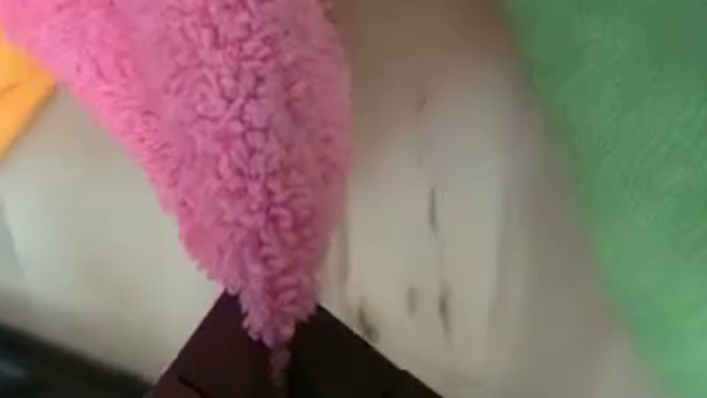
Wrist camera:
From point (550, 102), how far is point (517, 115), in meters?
0.019
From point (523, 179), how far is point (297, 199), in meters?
0.090
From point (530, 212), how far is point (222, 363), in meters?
0.116
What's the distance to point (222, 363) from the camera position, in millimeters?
75
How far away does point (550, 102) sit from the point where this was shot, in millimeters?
147
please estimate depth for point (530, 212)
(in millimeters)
177
